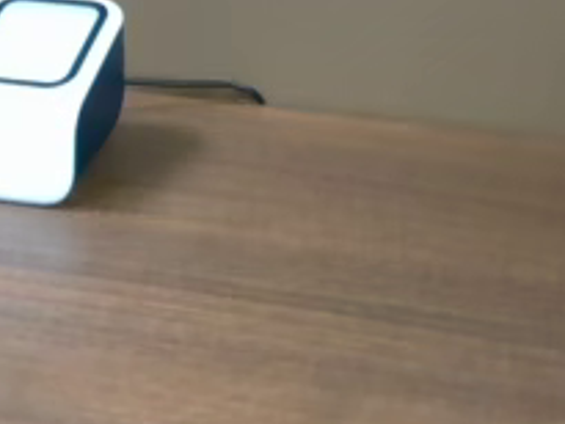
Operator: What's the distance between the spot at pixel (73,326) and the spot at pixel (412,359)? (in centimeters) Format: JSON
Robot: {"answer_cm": 15.5}
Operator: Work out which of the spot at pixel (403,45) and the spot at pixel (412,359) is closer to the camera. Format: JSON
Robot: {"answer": "spot at pixel (412,359)"}
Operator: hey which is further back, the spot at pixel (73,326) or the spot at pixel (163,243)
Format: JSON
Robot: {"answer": "spot at pixel (163,243)"}
